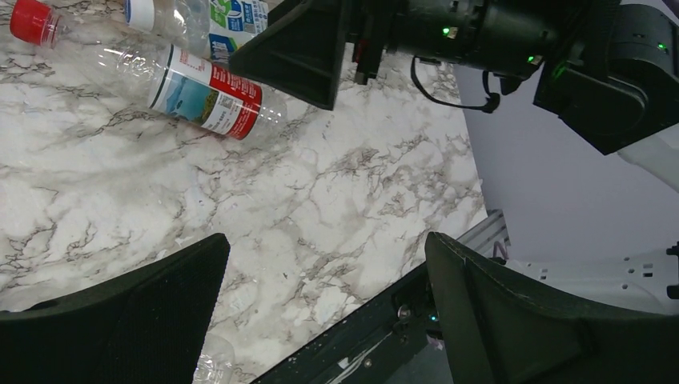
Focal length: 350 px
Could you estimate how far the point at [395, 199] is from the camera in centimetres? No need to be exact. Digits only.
57
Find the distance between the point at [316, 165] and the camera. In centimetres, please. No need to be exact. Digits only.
47
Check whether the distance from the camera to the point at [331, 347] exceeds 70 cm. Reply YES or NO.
NO
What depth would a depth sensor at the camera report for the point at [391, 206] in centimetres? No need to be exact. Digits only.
57
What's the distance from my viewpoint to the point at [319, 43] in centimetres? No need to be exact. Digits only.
21
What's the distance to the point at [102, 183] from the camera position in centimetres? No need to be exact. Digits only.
31
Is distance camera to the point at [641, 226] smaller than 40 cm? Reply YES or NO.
NO
